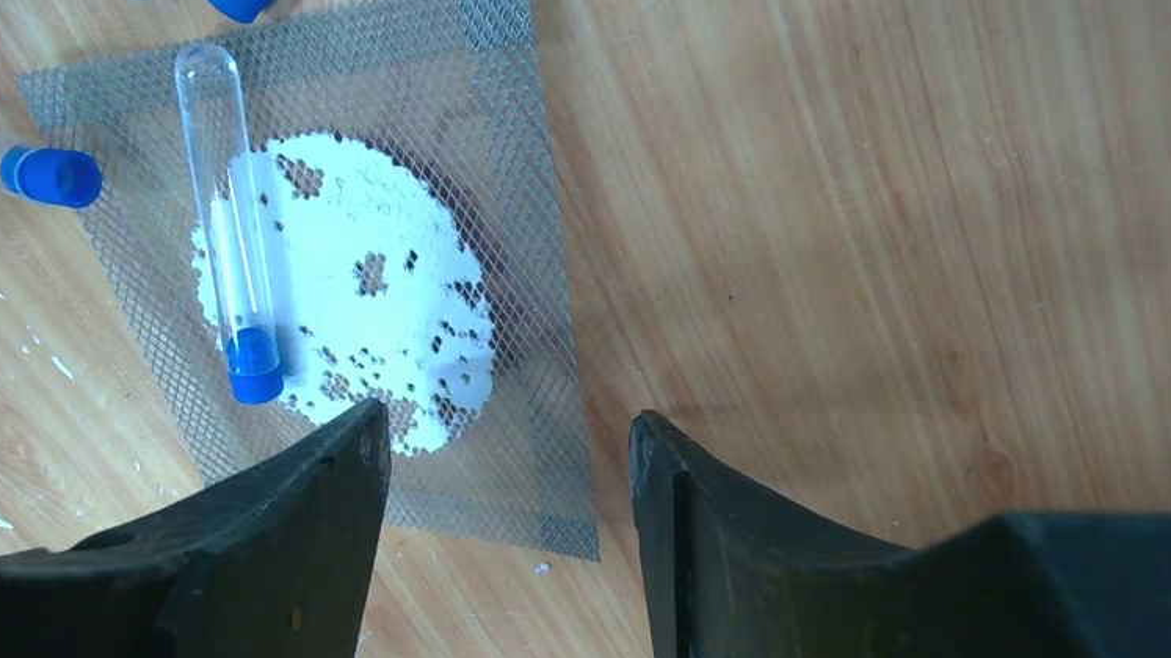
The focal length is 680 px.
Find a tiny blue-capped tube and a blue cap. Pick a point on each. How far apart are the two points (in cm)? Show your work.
Tiny blue-capped tube: at (210, 96), depth ≈ 14.6 cm
Blue cap: at (239, 0), depth ≈ 12.8 cm
Gap across the image ≈ 1.8 cm
Depth gap = 14.6 - 12.8 = 1.8 cm
Total distance = √(gap across the image² + depth gap²) = √(1.8² + 1.8²) = 2.5 cm
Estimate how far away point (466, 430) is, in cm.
16.9
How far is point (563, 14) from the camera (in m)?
0.12
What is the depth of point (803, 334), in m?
0.14
